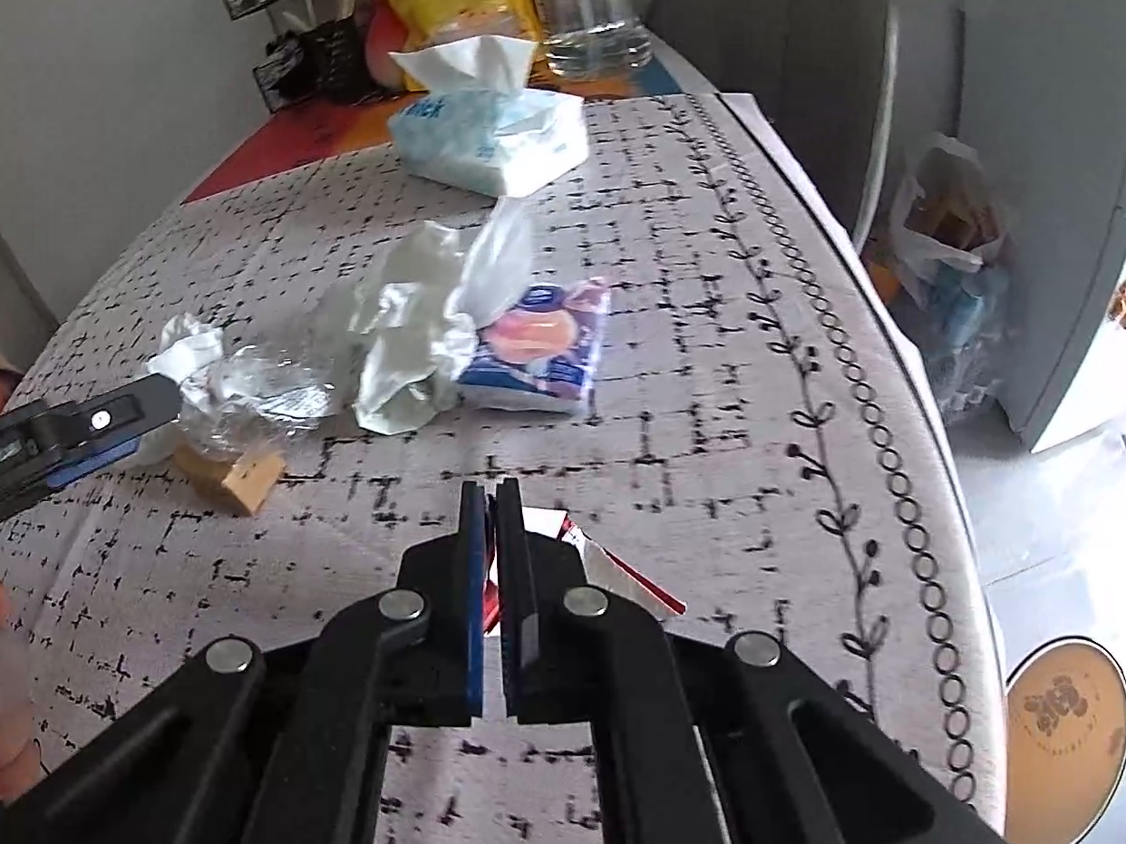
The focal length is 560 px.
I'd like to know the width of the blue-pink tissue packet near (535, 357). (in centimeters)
Roughly 5.3 cm

